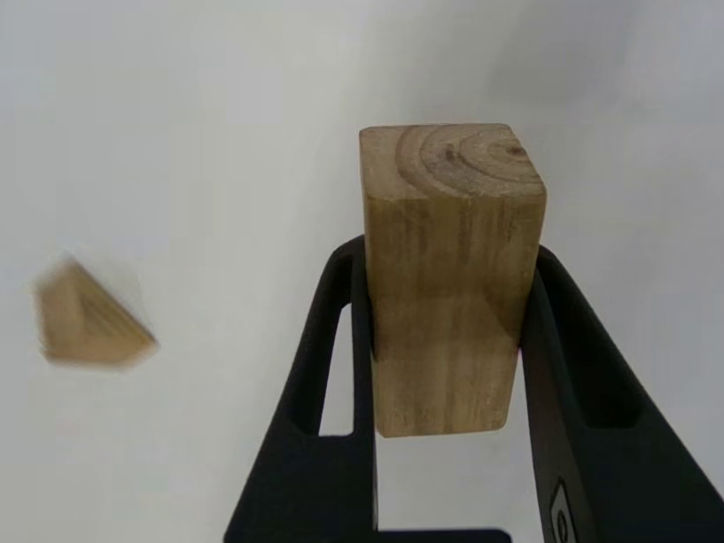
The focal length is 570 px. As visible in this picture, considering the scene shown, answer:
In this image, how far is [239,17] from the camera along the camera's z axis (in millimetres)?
185

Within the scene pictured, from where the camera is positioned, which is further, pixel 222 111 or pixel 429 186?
pixel 222 111

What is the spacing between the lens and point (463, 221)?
0.090 metres

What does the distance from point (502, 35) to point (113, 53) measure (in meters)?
0.128

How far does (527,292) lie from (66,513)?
1.013 feet

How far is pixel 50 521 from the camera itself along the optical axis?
12.47 inches

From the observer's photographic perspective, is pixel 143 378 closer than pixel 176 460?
Yes

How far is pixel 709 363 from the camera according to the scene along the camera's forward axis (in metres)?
0.218

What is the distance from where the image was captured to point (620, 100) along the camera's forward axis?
180 mm

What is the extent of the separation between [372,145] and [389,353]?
38mm

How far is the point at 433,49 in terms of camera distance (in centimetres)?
18.1

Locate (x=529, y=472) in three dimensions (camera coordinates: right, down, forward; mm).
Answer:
(77, 93, 257)

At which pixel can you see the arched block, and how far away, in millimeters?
[448,283], 97 millimeters

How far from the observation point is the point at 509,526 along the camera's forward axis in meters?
0.275

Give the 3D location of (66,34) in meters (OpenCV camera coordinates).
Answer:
(-0.097, -0.078, 0.196)

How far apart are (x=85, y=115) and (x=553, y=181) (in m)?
0.165

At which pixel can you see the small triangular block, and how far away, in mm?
[91,327], 238 mm

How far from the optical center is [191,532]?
0.306m
